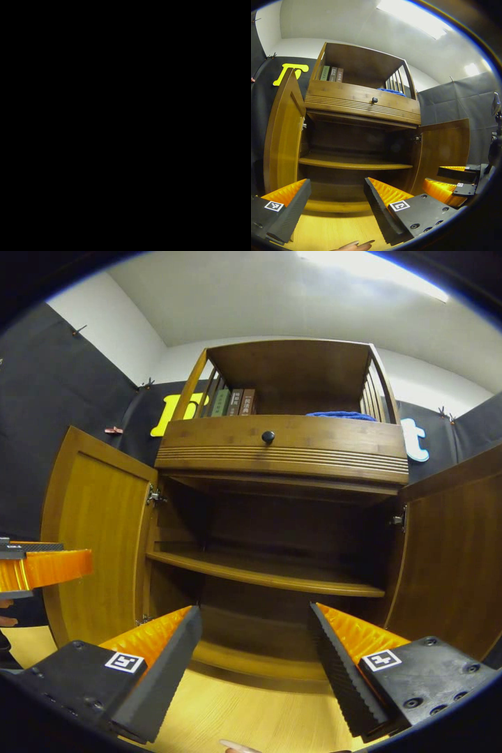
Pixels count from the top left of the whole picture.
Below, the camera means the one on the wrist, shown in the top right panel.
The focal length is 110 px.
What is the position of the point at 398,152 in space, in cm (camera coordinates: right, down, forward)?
(15.2, 19.0, 68.7)

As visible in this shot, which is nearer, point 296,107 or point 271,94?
point 296,107

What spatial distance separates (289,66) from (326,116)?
0.88 m

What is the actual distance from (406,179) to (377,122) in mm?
397

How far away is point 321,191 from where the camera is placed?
55.3cm

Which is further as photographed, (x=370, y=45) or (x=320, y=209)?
(x=370, y=45)

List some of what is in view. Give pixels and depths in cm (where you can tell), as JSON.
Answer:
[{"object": "wooden shoe cabinet", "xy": [358, 101], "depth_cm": 44.4}, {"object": "bare inner shelf", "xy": [353, 163]}, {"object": "dark knob", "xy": [374, 100], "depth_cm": 46.0}]

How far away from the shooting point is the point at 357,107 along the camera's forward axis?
17.10 inches

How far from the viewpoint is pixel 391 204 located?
0.07 m

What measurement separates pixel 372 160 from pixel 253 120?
942 mm

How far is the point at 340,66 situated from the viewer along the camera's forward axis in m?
0.77

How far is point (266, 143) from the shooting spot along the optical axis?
0.306 ft

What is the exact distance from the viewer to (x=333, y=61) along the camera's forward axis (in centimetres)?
70.3

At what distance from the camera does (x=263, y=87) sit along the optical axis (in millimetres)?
506

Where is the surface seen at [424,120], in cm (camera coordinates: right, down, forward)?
(57.4, -6.5, 123.0)

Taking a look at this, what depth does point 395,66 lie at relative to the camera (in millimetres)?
794

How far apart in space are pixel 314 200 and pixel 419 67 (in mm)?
2579

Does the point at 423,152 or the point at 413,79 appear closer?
the point at 423,152
